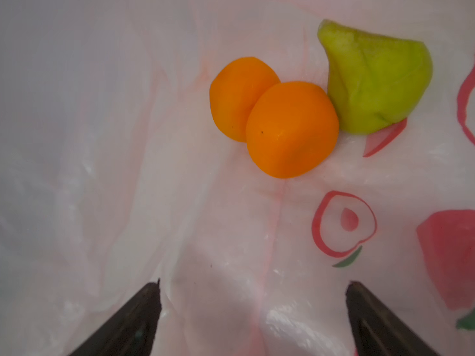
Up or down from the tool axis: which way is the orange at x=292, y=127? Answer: Up.
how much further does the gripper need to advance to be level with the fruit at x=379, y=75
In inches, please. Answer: 3.8 inches.
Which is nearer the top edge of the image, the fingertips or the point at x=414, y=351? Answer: The fingertips.
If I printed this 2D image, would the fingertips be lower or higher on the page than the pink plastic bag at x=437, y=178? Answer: Lower.
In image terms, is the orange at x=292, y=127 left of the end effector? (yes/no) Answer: No.
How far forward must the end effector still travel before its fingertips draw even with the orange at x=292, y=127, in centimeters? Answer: 9.2 centimeters.
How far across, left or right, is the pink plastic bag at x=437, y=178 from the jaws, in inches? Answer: Right 5.2 inches.
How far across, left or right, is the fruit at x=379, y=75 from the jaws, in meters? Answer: Right 0.086 meters.
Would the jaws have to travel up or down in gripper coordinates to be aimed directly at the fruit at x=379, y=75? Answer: Up.
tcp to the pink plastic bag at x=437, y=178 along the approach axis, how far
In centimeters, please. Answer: 7.5 centimeters.
